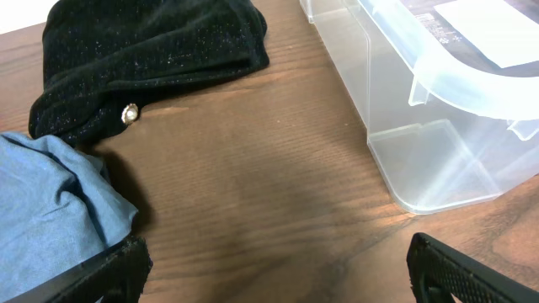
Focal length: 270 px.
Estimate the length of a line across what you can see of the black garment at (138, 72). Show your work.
True size: about 24.1 cm
Edge pixels: (44, 72), (250, 72)
Size in pixels = 250 - 44 = 206 px
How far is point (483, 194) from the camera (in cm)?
18.2
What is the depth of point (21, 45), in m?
0.463
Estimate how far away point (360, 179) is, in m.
0.220
